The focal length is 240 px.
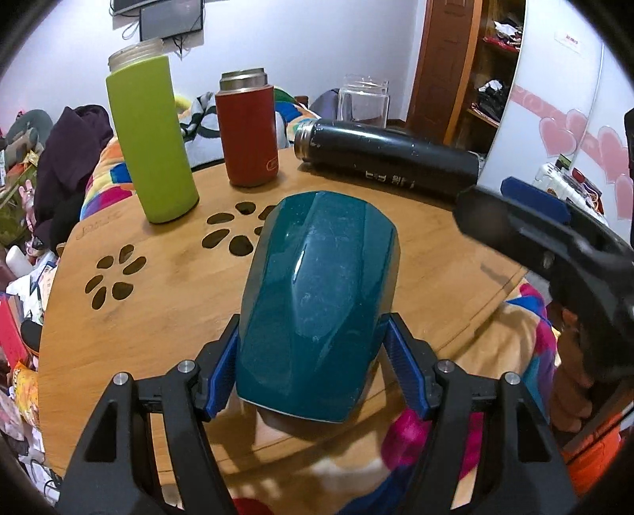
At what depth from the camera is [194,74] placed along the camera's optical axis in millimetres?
1096

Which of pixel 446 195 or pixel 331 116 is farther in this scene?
pixel 331 116

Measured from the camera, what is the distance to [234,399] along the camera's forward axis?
0.362 ft

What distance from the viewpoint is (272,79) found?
139.0 cm

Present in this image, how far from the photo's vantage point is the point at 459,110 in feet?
3.48

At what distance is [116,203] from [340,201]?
12.79 inches

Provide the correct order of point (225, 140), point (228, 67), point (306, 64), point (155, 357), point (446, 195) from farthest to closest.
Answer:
point (306, 64)
point (228, 67)
point (446, 195)
point (225, 140)
point (155, 357)

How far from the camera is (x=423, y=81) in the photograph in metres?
1.73

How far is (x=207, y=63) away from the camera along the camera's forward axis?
1084mm

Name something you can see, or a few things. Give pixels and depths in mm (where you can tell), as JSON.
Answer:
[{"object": "black flask", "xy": [388, 159], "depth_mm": 231}, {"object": "green bottle", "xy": [153, 135], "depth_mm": 155}, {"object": "red flask", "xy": [248, 131], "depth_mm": 208}, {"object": "clear glass jar", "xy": [365, 101]}, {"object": "wooden table", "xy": [178, 317], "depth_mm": 143}, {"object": "teal faceted cup", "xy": [317, 301], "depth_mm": 83}]

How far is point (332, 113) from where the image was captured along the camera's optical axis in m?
1.56

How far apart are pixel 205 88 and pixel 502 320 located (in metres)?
1.82

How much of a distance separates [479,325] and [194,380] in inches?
7.01

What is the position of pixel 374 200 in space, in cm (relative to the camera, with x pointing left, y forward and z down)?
(-5.9, 24.2, -5.7)

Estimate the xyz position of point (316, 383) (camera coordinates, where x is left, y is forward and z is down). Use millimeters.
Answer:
(0, 76, 44)

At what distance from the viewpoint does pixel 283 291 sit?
8.5 cm

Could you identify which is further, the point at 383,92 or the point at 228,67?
the point at 228,67

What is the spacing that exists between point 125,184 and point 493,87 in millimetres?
1815
